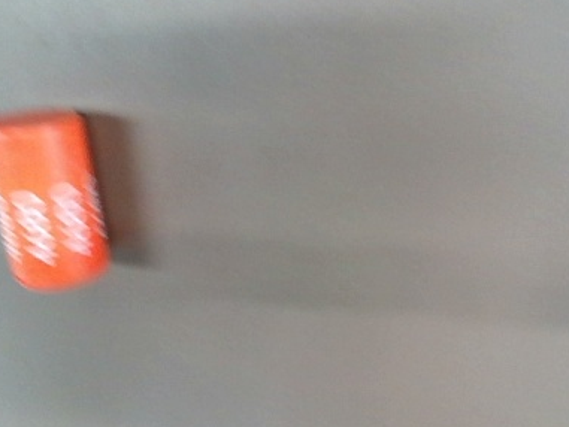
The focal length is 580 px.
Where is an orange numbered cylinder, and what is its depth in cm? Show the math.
Pixel: (33, 151)
Endpoints: (26, 111), (62, 290)
Span in the image = √((62 - 26)² + (290 - 111)²) = 183 px
Real span ≈ 8.8 cm
Distance from the camera = focal length · real span / span in the image = 580 · 8.8 / 183 = 27.9 cm
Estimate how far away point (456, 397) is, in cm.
29.6
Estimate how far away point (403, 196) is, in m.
0.259
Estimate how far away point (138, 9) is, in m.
0.256
